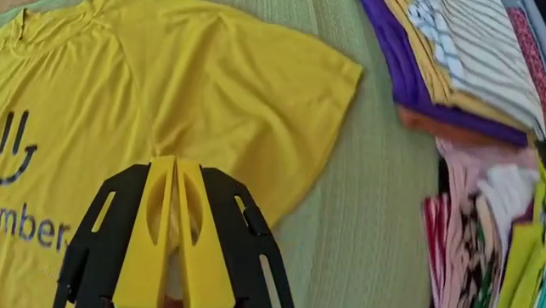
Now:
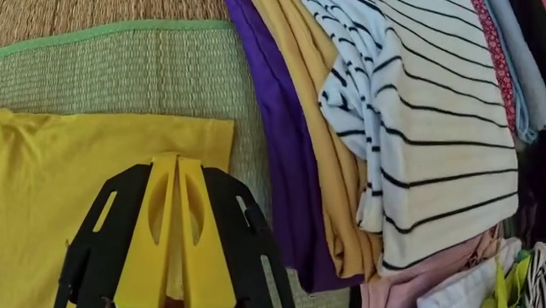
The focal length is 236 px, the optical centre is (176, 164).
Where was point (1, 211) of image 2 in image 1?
[195, 57]
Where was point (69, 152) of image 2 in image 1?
[258, 32]
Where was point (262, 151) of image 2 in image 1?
[376, 59]
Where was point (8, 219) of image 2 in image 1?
[201, 62]
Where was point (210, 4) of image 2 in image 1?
out of view
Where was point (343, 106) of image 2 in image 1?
[418, 17]
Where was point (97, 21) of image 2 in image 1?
out of view
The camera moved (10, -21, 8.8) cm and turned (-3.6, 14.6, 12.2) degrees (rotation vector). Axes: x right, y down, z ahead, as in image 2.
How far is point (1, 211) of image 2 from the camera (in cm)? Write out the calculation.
Match in image 1: (195, 57)
Lens distortion: too large to triangulate
Depth by eye ≈ 20.6 cm
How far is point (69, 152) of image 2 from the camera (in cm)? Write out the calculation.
Match in image 1: (258, 32)
Lens distortion: too large to triangulate
Depth by eye ≈ 21.4 cm
